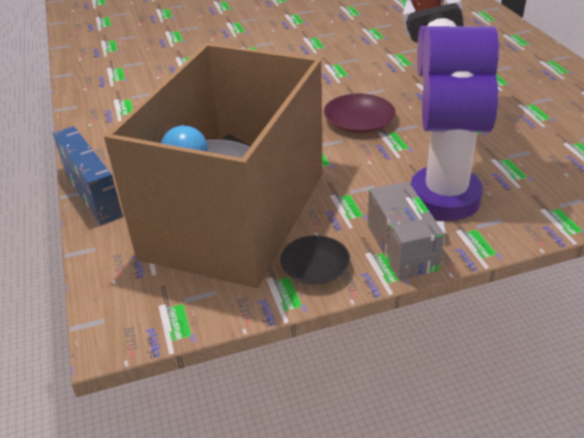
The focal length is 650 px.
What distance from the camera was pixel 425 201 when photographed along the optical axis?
1037 mm

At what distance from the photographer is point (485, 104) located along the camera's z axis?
922 millimetres

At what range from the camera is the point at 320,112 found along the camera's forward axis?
42.19 inches

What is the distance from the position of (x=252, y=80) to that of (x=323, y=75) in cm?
40.6

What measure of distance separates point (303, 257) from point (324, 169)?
0.786 ft

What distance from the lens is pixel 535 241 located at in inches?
39.24

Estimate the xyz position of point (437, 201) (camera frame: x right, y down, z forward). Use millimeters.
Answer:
(233, -28, 1029)

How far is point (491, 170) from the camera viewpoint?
1.15 meters

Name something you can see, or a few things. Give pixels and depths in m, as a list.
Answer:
- bowl (315,259): 0.981 m
- box (88,175): 1.029 m

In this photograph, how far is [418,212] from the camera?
3.106ft

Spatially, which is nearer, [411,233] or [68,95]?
[411,233]

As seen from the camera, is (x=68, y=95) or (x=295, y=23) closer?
(x=68, y=95)

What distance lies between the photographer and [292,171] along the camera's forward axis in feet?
3.25

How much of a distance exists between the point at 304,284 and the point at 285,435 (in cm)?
73.1

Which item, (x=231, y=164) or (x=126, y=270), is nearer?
(x=231, y=164)

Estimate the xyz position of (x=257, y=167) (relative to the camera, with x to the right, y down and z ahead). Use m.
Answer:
(-0.045, -0.067, 0.847)

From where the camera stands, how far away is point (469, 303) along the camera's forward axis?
6.044 feet

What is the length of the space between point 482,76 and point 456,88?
0.05 metres
